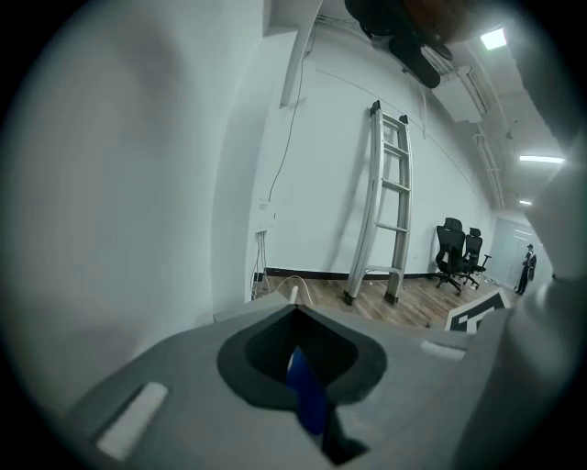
Question: At which pixel can you see the metal ladder, and how far away, in meters?
Answer: (385, 201), 1.325 meters

Question: Hey, which is nearer the camera, the surface at (258, 148) or the surface at (359, 278)?
Answer: The surface at (258, 148)

